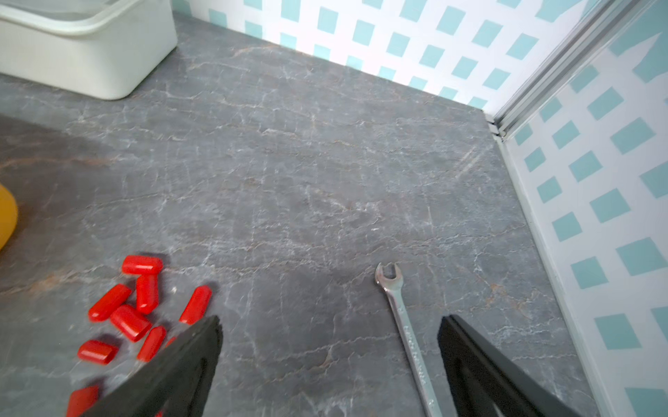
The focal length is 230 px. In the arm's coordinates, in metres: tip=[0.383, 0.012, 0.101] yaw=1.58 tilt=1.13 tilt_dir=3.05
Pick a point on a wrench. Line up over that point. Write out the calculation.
Wrench: pixel (401, 317)
Spot straight below the gripper: (302, 360)
Offset right in the picture ≈ 0.080 m
Offset up in the picture ≈ 0.031 m
Picture right, in the arm's axes = (cos(yaw), sin(yaw)) = (cos(1.58), sin(1.58)) = (-0.009, 1.000)
Picture up, in the arm's axes = (-sin(yaw), cos(yaw)) = (-1.000, -0.009)
Move = offset right × picture right + offset up × picture up = 0.080 × (-0.009, 1.000) + 0.031 × (-1.000, -0.009) = (-0.032, 0.080) m
New position = tip + move = (0.383, 0.012) + (-0.032, 0.080) = (0.351, 0.092) m
Length of the move = √((-0.032)² + 0.080²) = 0.086 m
Already lined up (within 0.02 m)? 0.086 ≥ 0.02, so no
